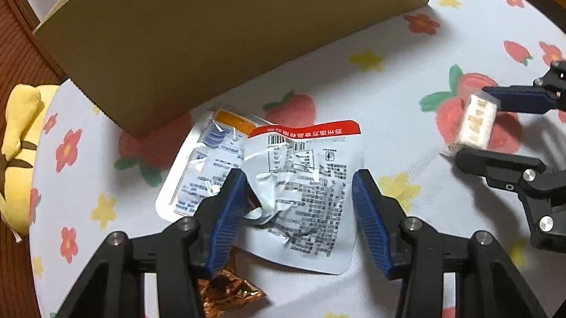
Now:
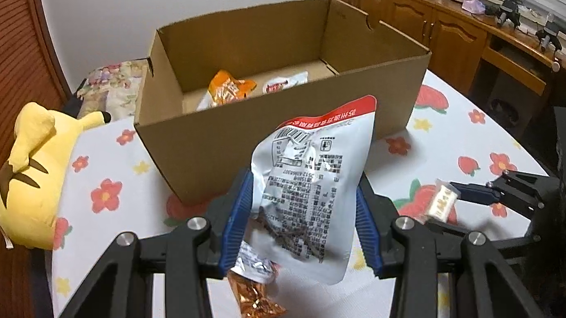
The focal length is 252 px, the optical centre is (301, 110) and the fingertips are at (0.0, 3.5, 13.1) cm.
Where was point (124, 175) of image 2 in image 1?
[84, 121]
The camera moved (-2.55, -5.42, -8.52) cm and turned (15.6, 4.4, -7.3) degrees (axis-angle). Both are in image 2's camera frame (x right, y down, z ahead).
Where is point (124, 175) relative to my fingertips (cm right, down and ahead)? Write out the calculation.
Match in image 1: (84, 121)
Lens distortion: too large to triangulate
Estimated depth ≈ 26.0 cm
Right of the camera ≈ -23.0 cm
Down from the camera ≈ 8.5 cm
From the fingertips = (right, down, depth) - fingertips = (-23.0, 8.5, 26.0) - (0.0, 3.5, 13.1) = (-23.0, 5.0, 12.9) cm
Is that point where the fingertips would close? no
